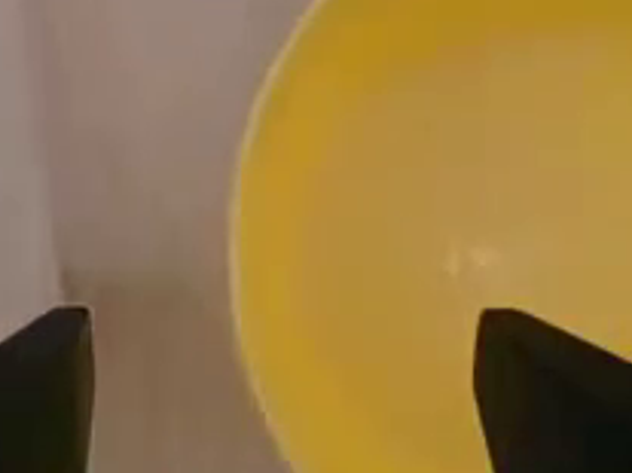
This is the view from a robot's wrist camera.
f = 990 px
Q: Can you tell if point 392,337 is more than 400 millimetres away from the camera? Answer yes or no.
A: no
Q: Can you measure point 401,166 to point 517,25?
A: 34 millimetres
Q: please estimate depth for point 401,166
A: 197 millimetres
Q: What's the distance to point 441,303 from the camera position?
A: 199 millimetres
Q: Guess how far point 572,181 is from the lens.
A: 202 millimetres
